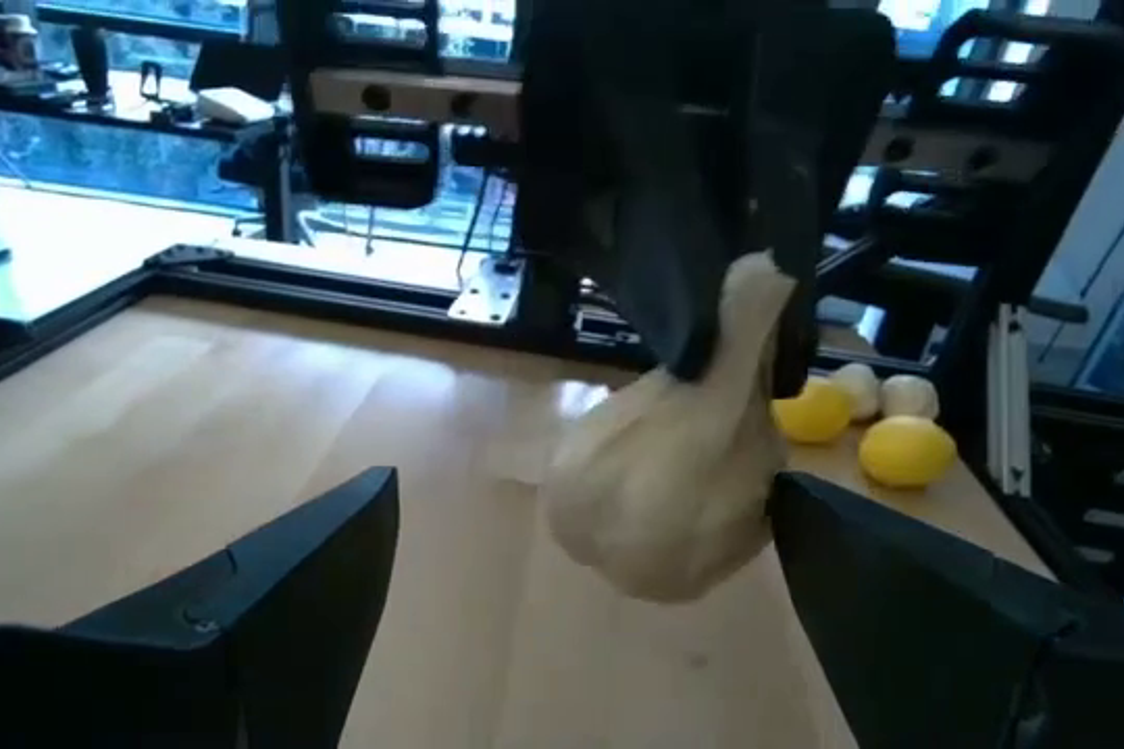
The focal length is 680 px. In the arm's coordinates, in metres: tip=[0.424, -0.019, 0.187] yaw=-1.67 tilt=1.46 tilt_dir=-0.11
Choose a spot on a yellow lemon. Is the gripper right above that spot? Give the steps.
Yellow lemon: pixel (906, 450)
Going straight down, the gripper lands at: (592, 498)
Offset right in the picture ~ 0.271 m
Offset up in the picture ~ 0.306 m
Picture right, in the arm's axes = (cos(yaw), sin(yaw)) = (cos(-1.67), sin(-1.67)) = (-0.099, -0.995)
Picture up, in the arm's axes = (-sin(yaw), cos(yaw)) = (0.995, -0.099)
Move = offset right * picture right + offset up * picture up = 0.271 * (-0.099, -0.995) + 0.306 * (0.995, -0.099) = (0.278, -0.300) m
Goal = tip + move = (0.424, -0.019) + (0.278, -0.300) = (0.702, -0.319) m
Distance to move = sqrt(0.278**2 + (-0.300)**2) = 0.409 m
Lined up (within 0.02 m)? 0.409 >= 0.02, so no
